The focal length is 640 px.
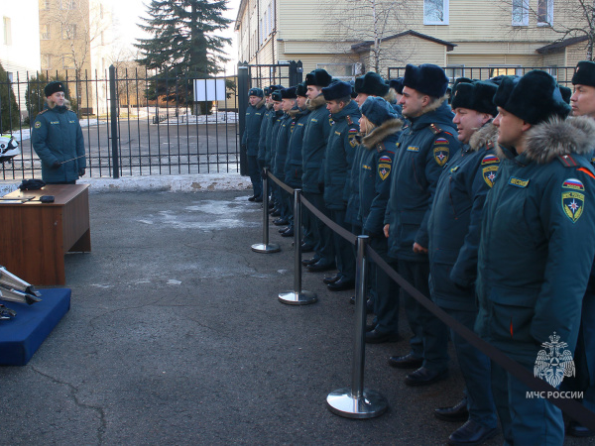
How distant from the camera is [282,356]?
4652mm

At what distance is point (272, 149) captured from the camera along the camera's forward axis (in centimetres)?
999

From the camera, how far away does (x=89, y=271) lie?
7.03 m

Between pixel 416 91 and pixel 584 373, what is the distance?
196 cm

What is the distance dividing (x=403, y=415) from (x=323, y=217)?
1821 mm

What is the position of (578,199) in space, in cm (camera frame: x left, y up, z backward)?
(-108, 9, -251)

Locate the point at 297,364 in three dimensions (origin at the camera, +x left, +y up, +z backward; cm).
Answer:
(0, -99, -451)

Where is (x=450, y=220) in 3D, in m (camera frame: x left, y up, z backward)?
(-0.82, 0.01, -3.46)

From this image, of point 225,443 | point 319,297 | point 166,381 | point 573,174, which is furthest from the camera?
point 319,297

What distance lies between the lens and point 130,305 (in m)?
5.80

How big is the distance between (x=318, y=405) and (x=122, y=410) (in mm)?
1176

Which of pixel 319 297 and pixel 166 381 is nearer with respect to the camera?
pixel 166 381

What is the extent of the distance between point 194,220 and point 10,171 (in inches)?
292

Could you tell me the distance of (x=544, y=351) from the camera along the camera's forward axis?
2656 millimetres

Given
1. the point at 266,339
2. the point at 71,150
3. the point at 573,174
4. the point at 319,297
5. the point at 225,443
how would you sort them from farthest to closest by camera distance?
the point at 71,150
the point at 319,297
the point at 266,339
the point at 225,443
the point at 573,174

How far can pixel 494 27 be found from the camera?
1101 inches

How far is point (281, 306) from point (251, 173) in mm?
6359

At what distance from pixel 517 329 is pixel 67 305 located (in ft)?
13.3

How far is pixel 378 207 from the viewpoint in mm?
4889

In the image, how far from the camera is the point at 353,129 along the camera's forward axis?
612cm

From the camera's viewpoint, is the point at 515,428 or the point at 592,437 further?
the point at 592,437

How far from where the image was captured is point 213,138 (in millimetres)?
26409
